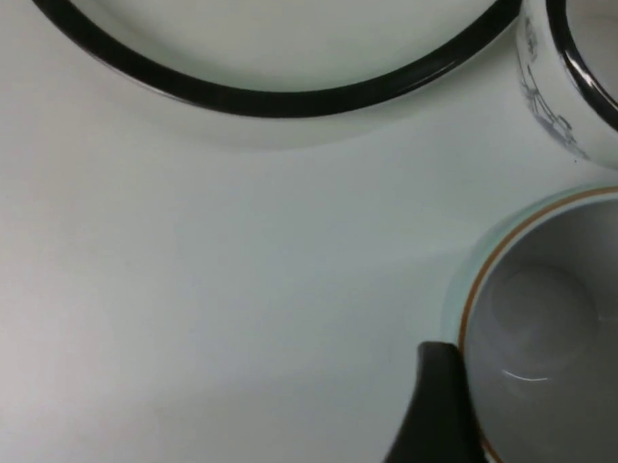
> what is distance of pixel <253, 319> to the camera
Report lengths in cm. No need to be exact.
20 cm.
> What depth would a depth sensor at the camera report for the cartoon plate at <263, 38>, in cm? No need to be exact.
20 cm.
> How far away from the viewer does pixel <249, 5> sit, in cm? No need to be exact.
20 cm.
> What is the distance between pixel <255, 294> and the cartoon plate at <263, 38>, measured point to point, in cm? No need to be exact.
8 cm.
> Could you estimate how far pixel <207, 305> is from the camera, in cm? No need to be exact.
20 cm.
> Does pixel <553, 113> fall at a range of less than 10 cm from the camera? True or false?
False.
